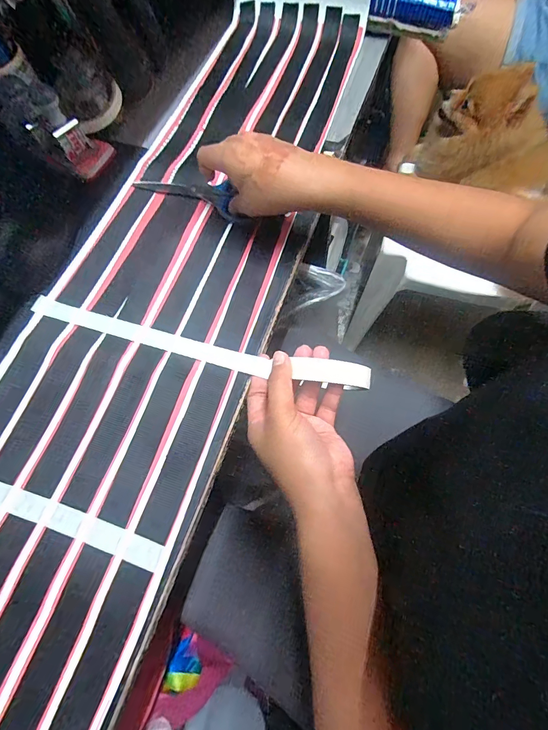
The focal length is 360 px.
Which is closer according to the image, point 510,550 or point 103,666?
point 103,666

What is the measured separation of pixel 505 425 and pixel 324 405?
179mm

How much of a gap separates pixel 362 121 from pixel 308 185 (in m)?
1.019

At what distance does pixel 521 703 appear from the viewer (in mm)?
251

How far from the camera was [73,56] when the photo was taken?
41.2cm

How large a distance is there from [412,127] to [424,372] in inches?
31.33

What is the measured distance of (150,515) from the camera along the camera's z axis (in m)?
0.297

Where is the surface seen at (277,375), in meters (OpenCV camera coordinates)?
(0.003, 0.008, 0.287)

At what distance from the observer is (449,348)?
2.560ft

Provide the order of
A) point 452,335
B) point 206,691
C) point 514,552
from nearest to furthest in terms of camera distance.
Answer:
point 514,552 → point 206,691 → point 452,335

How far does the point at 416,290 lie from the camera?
0.718 meters

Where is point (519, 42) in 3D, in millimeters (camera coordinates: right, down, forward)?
(601, -789, 831)

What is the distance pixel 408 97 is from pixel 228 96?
0.661 meters

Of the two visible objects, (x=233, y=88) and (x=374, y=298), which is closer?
(x=233, y=88)

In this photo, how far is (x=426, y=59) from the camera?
860 millimetres

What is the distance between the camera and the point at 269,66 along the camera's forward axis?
23.40 inches

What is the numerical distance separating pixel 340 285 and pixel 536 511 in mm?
387

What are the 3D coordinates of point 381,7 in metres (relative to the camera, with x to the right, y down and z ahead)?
(0.159, -0.529, 0.508)

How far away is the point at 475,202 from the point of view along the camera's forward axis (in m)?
0.324

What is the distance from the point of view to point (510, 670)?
264 mm

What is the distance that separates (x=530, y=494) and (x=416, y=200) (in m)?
0.285

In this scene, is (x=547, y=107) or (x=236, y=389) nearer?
(x=236, y=389)

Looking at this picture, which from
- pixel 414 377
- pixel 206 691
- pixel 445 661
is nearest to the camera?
pixel 445 661
